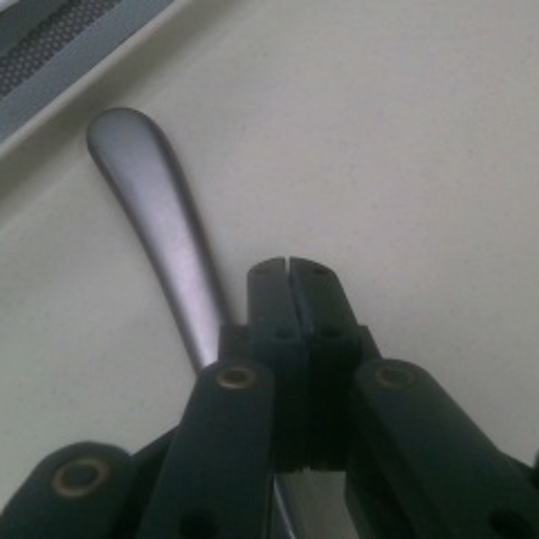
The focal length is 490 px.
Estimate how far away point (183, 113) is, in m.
0.129
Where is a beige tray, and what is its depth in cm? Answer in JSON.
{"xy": [492, 169], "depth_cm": 12.6}
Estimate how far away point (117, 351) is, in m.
0.113
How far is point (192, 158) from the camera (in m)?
0.126
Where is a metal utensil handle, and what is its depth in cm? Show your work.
Pixel: (151, 192)
Endpoints: (143, 246), (197, 219)
Apparent span = √((197 − 143)² + (246 − 219)²) = 60 px
True span ≈ 1.5 cm
Distance = focal length × true span ÷ apparent span = 490 × 1.5 ÷ 60 = 12.2 cm
